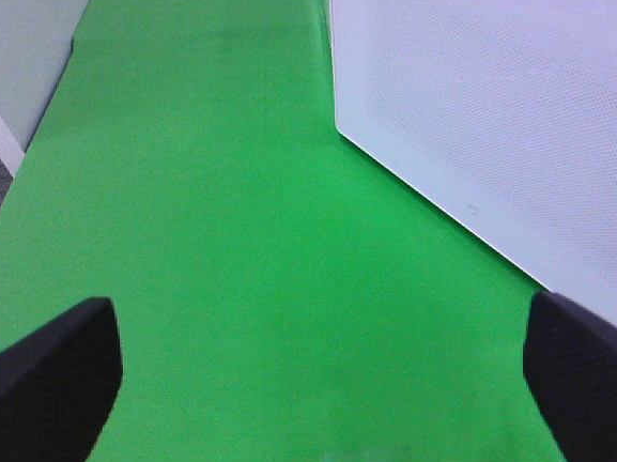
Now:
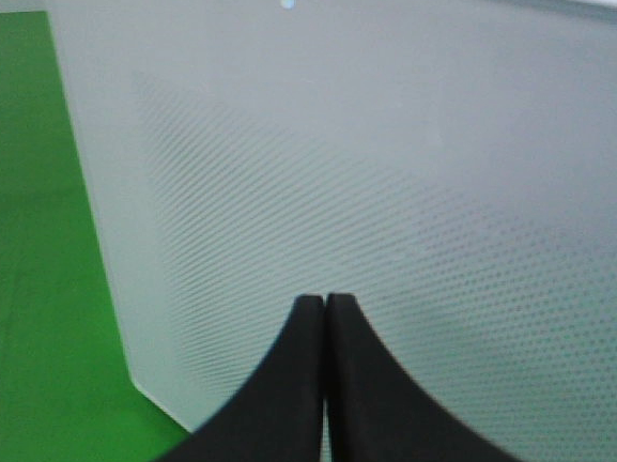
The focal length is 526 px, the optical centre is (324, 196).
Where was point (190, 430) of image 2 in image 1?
[366, 155]
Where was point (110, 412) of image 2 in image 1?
[322, 145]
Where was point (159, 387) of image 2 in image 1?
[351, 130]
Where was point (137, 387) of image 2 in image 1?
[337, 135]
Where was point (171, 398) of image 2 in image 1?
[357, 136]
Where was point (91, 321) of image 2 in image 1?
[309, 102]
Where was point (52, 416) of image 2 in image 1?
[292, 143]
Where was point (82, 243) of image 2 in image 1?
[301, 59]
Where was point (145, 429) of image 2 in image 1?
[341, 155]
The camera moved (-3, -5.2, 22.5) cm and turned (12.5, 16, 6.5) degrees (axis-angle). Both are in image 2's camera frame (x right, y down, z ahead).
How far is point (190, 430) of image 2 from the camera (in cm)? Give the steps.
In image 1: (366, 155)
Lens distortion: small
Without the rotation = (366, 155) rotated by (-12.5, -16, -6.5) degrees = (219, 275)
Shift in y = 275 − 430 = -155 px
Pixels from centre = 275 − 196 = 79 px
Depth = (focal length × move down − pixels from centre × move ahead) / shift = (526 × (-5.2) − 79 × 22.5) / (-155) = (-2735.2 − 1777.5) / (-155) = -4512.7 / (-155) = 29.1 cm
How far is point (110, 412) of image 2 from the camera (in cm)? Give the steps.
In image 1: (322, 145)
Lens distortion: small
Without the rotation = (322, 145) rotated by (-12.5, -16, -6.5) degrees = (171, 270)
Shift in y = 270 − 412 = -142 px
Pixels from centre = 270 − 196 = 74 px
Depth = (focal length × move down − pixels from centre × move ahead) / shift = (526 × (-5.2) − 74 × 22.5) / (-142) = (-2735.2 − 1665) / (-142) = -4400.2 / (-142) = 31.0 cm
